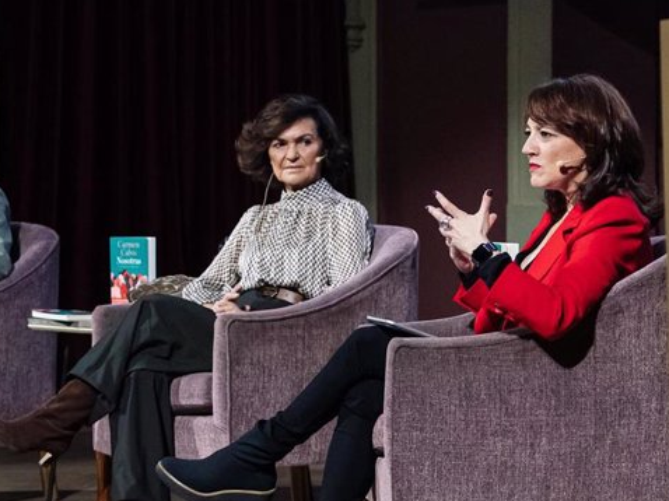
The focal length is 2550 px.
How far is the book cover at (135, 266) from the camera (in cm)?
732.7
